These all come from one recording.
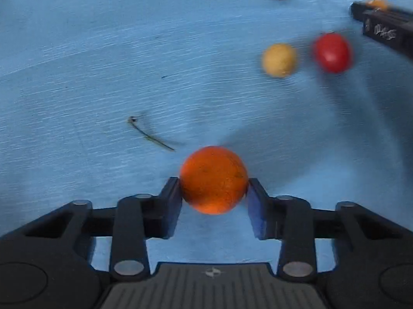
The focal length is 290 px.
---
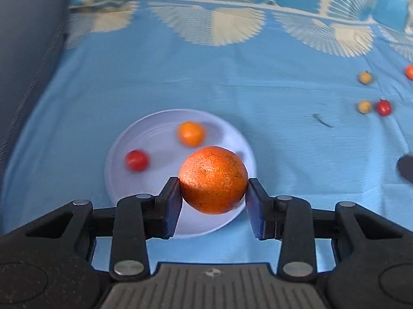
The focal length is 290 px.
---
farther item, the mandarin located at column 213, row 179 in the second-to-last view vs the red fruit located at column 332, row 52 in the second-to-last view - The red fruit.
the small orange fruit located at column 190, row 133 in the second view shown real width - 4.0 cm.
